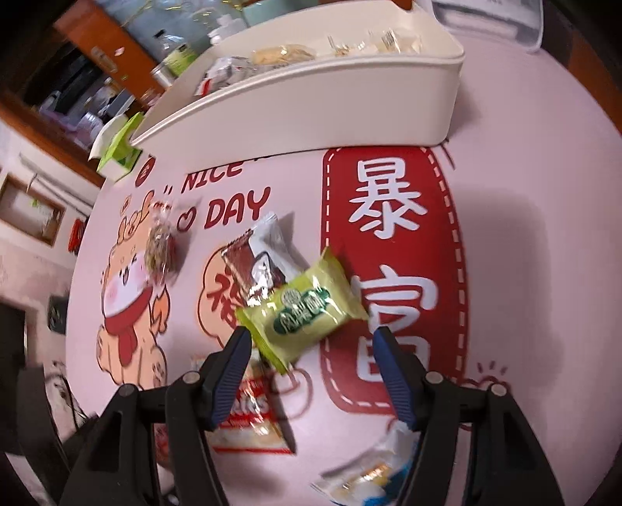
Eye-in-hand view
Looking at this photo, is pixel (x=226, y=175) or pixel (x=269, y=359) farther from where the picture was taken?
Answer: pixel (x=226, y=175)
how far between pixel (x=285, y=132) and pixel (x=226, y=175)
Answer: 0.086 m
Which is closer to where the photo was taken from, pixel (x=467, y=299) or pixel (x=285, y=132)?
Answer: pixel (x=467, y=299)
Determine whether pixel (x=491, y=185) or pixel (x=214, y=403) is closer to the camera.
Answer: pixel (x=214, y=403)
How far from the camera would you say pixel (x=248, y=261) is?
Answer: 0.156 m
